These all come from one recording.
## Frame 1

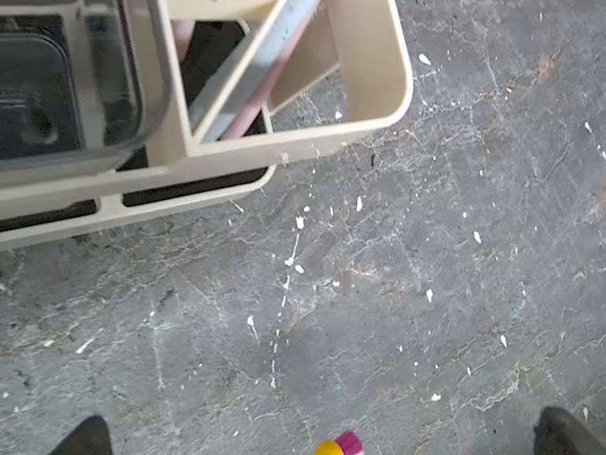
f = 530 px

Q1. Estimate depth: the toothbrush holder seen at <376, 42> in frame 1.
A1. 0.161 meters

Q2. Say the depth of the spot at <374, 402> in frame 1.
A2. 0.267 meters

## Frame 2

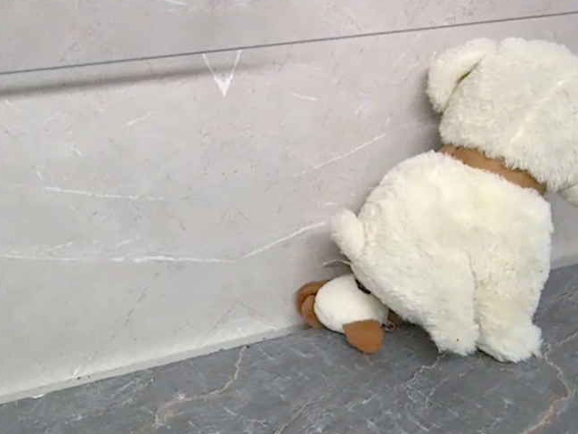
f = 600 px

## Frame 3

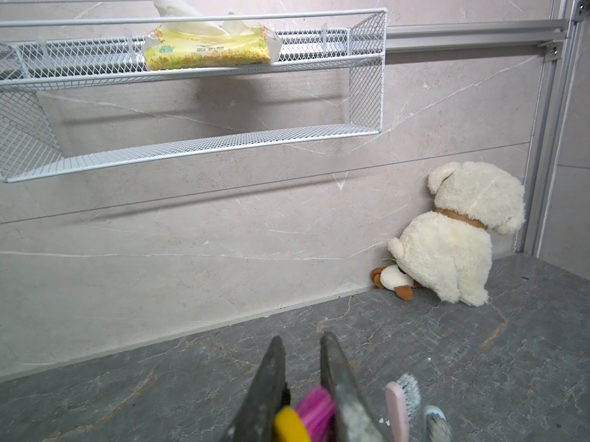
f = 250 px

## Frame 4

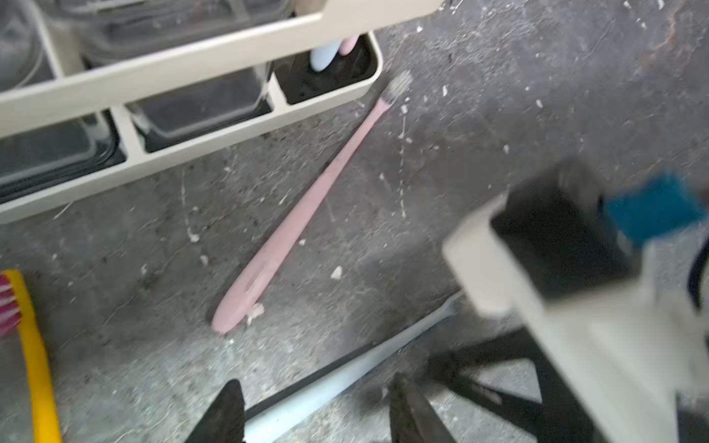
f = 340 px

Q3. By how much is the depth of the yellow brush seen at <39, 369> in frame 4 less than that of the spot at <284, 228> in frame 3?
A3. 0.318 meters

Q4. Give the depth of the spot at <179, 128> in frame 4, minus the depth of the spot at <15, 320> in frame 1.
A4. -0.038 meters

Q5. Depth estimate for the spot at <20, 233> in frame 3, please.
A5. 0.383 meters

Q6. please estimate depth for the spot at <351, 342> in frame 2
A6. 0.491 meters

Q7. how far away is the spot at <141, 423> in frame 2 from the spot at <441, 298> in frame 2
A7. 0.231 meters

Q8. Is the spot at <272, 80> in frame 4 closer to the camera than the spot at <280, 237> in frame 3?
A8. Yes

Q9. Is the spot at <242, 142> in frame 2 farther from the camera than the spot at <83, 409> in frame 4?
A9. Yes

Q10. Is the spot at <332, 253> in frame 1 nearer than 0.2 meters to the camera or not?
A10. No

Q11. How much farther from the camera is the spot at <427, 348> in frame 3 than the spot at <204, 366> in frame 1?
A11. 0.128 meters

